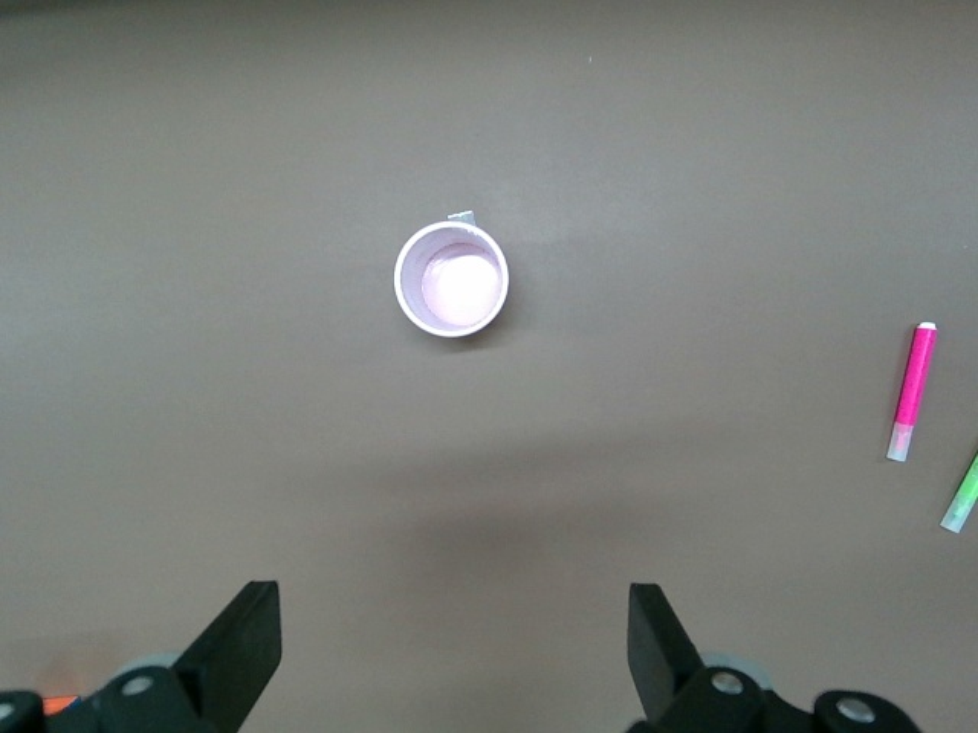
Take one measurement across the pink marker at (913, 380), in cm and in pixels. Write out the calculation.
True size ≈ 13.0 cm
Opposite edges: (895, 459), (927, 322)
Size in pixels = √((927 − 895)² + (459 − 322)²) = 141 px
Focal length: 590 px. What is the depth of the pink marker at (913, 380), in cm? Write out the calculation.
Distance = focal length × true size ÷ size in pixels = 590 × 13.0 ÷ 141 = 54.4 cm
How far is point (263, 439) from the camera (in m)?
0.58
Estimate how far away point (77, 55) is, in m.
0.55
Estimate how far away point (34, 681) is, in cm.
61.2
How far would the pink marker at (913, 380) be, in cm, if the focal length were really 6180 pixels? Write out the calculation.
Distance = focal length × true size ÷ size in pixels = 6180 × 13.0 ÷ 141 = 569.8 cm
